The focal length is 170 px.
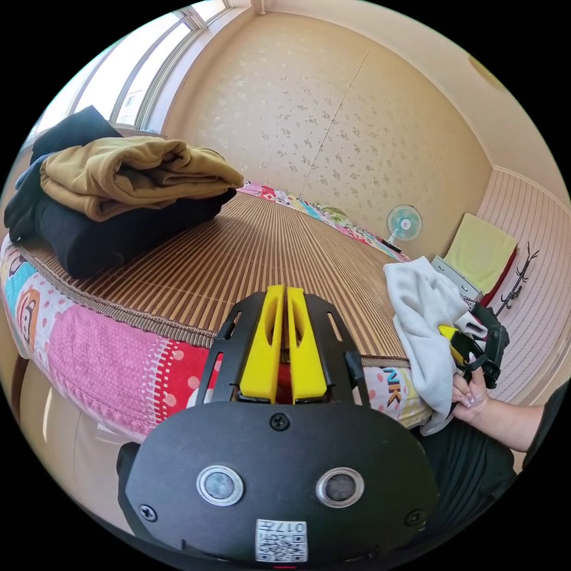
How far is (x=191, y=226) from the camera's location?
265 millimetres

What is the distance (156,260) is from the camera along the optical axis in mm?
182

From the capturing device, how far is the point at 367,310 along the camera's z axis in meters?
0.27
